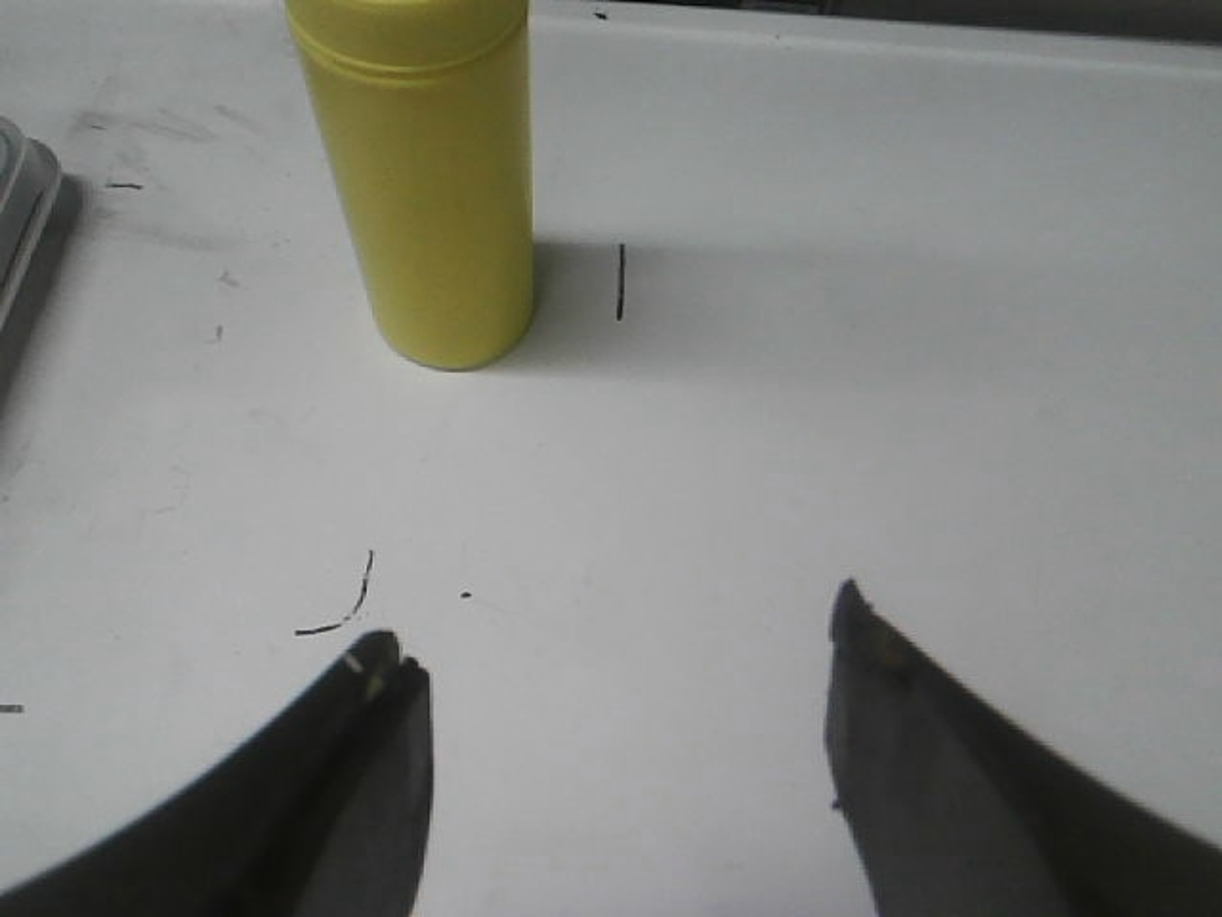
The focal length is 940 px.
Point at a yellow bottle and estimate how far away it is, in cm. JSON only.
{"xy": [417, 81], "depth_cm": 23.4}
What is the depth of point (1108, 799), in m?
0.073
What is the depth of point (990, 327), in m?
0.385
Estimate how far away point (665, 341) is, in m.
0.374
